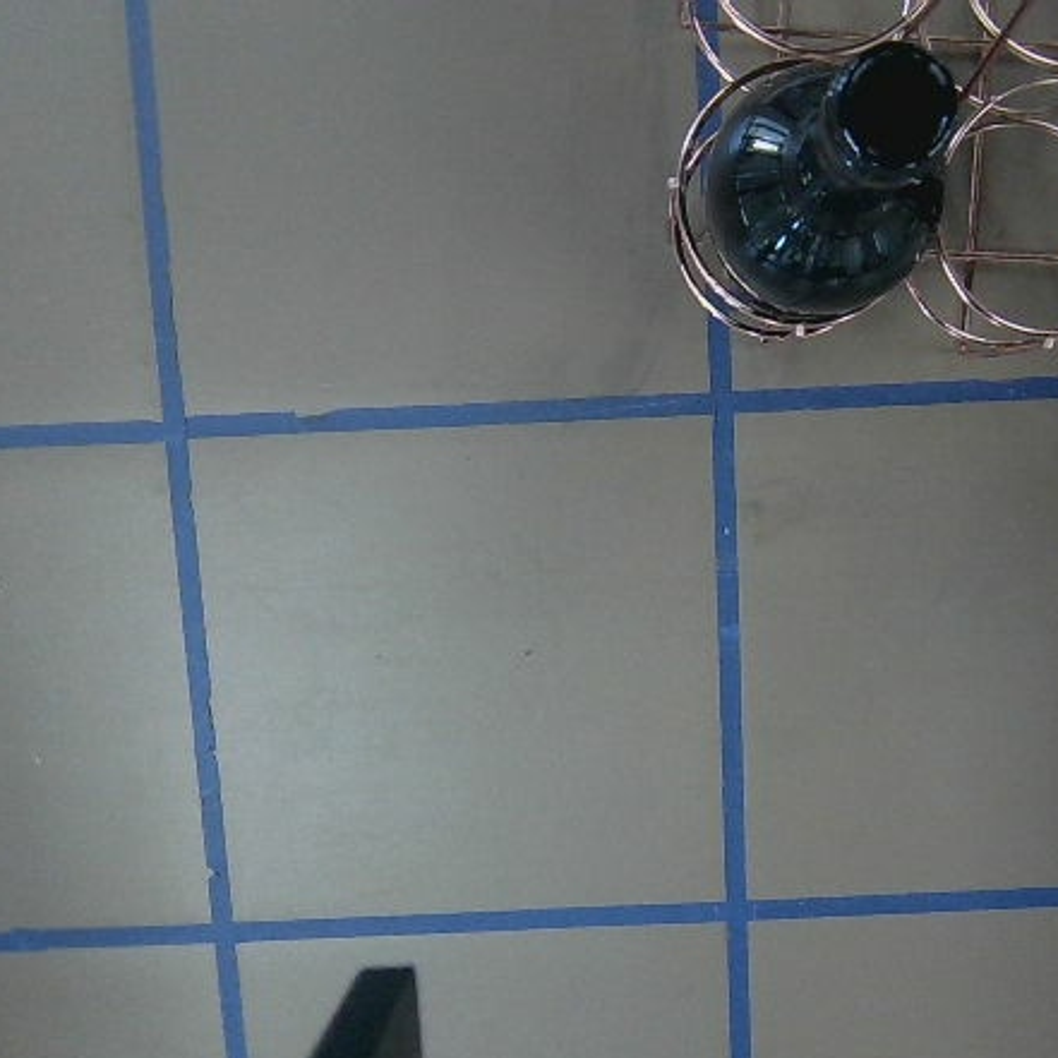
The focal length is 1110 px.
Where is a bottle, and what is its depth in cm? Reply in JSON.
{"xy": [840, 233], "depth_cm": 30.6}
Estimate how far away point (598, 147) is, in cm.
47.6
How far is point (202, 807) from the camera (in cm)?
51.8
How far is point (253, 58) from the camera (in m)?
0.470
